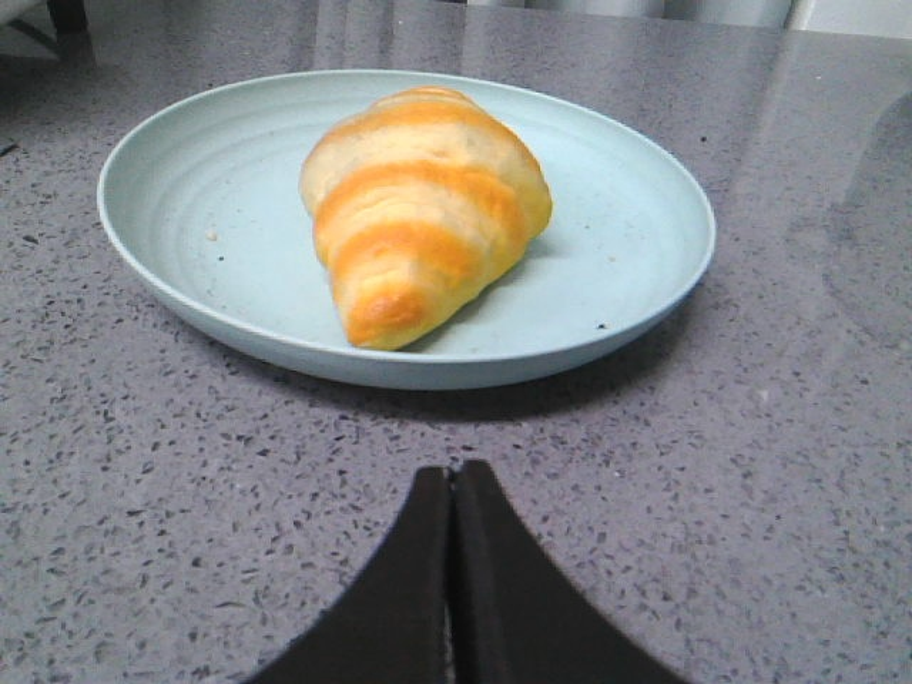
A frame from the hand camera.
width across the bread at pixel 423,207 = 7.7 cm.
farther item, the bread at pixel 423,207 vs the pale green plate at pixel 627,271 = The pale green plate.
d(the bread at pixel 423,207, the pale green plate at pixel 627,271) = 8.4 cm.
